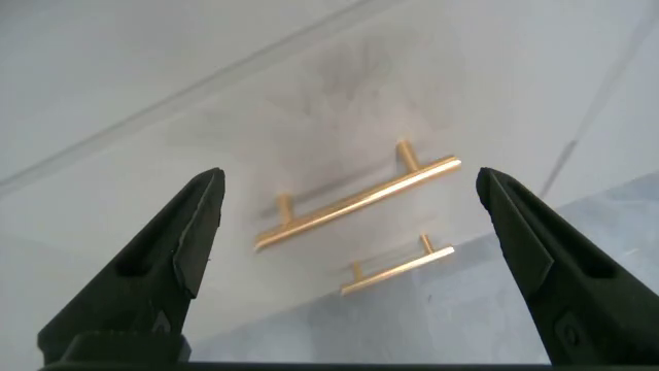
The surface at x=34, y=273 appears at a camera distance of 0.225 metres.
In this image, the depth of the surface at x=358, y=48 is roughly 0.155 metres.
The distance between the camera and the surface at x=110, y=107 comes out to 0.141 metres.
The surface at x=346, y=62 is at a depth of 0.159 metres.
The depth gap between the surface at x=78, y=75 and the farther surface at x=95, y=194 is 0.053 metres.
